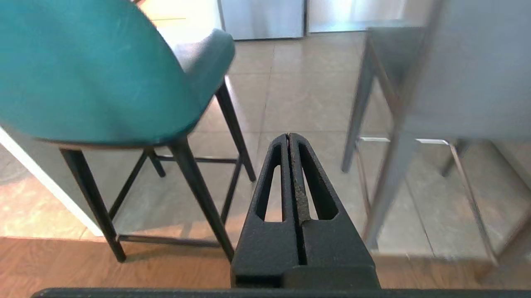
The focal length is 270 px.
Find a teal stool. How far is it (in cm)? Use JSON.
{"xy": [82, 70], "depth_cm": 33.8}
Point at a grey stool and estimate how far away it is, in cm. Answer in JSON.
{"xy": [468, 70], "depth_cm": 35.8}
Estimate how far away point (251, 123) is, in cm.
135.6
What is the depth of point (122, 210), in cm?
102.5
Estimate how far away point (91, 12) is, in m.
0.28
